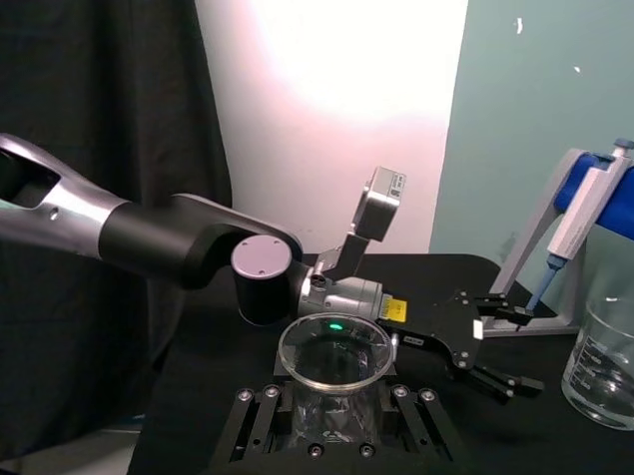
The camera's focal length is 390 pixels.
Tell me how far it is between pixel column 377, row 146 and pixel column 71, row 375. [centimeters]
Approximately 93 centimeters
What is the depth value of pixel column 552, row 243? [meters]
Approximately 0.45 meters
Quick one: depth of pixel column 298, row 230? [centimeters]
Approximately 111 centimeters
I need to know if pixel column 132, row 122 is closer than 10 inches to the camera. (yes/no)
No
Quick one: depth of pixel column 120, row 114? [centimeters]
Approximately 76 centimeters
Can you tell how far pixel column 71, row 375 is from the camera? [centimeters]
Approximately 90 centimeters
